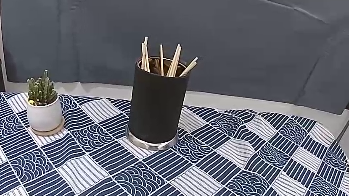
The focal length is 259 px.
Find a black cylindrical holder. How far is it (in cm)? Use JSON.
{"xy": [156, 102], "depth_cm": 47.5}
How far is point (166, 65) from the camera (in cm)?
52.7
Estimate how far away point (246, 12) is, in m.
0.608
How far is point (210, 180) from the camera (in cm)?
49.5
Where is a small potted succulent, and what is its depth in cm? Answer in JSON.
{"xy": [44, 103], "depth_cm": 47.3}
